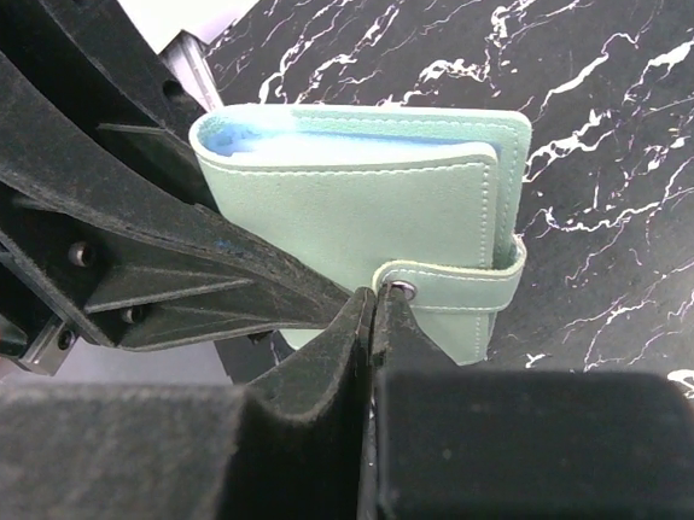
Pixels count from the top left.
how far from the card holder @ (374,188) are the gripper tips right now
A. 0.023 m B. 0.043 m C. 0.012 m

B.

